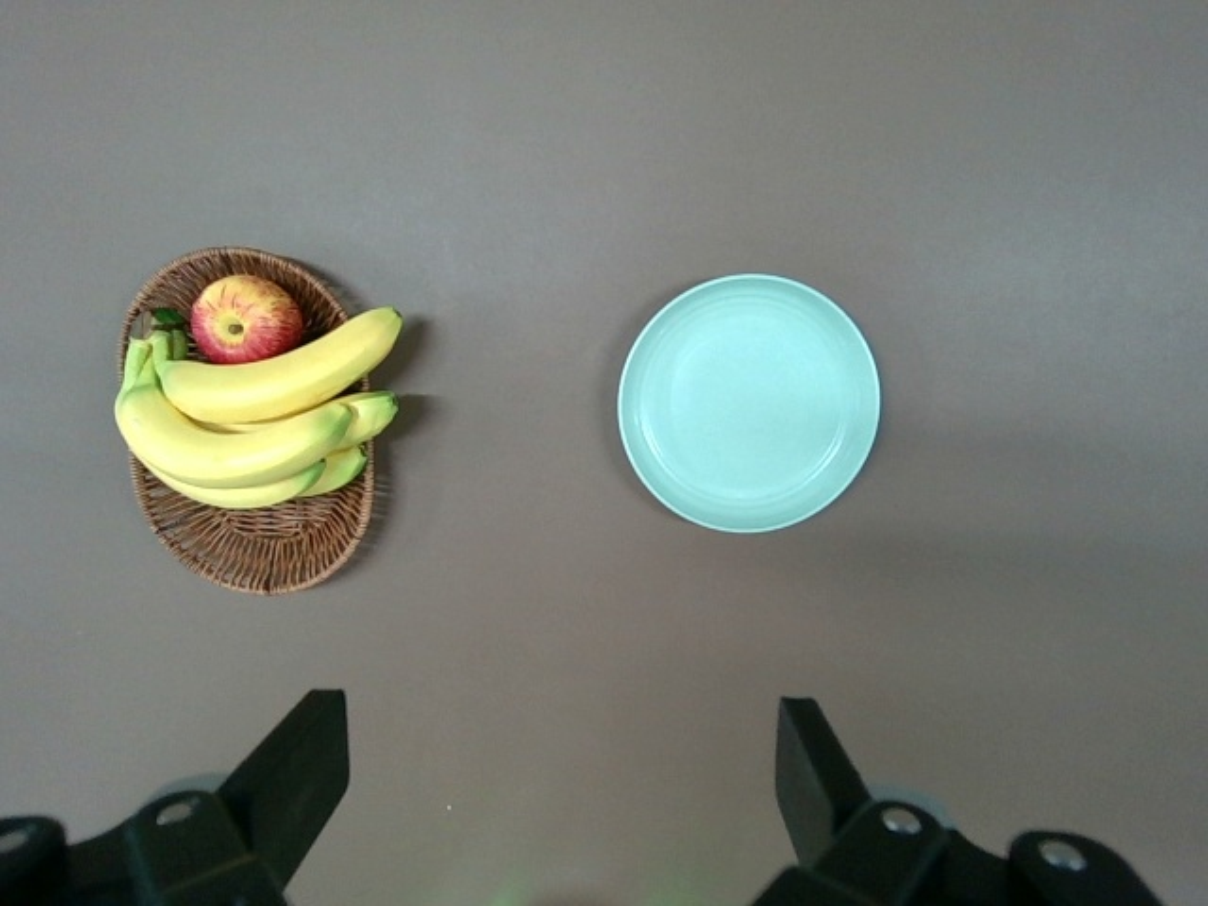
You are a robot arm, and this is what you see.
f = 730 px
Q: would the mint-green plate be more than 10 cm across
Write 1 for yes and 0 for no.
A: 1
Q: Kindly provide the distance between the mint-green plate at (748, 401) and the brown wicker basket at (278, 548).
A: I get 41.2 cm.
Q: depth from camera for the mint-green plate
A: 57.8 cm, roughly.
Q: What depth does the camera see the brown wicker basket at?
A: Estimated at 62.0 cm.
